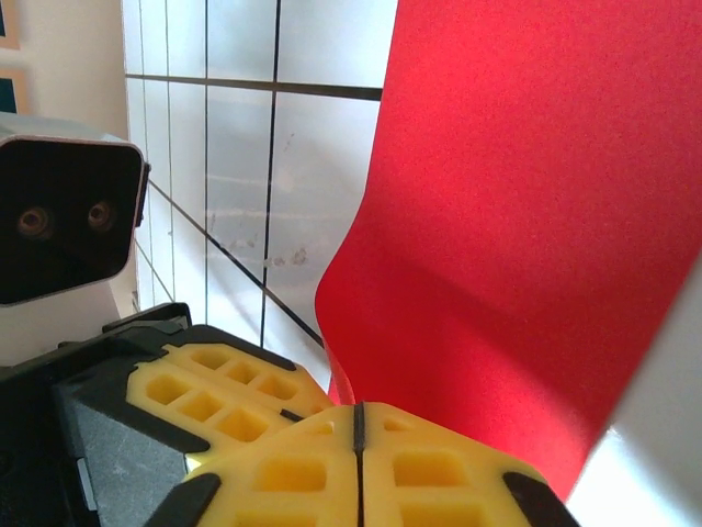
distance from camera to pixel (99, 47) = 500mm
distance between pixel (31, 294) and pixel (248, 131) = 141mm
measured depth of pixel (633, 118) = 80mm
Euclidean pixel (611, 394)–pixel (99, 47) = 608mm
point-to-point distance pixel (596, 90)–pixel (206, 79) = 247mm
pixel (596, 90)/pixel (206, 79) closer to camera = Pixel (596, 90)
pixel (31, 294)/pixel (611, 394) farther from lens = Pixel (31, 294)
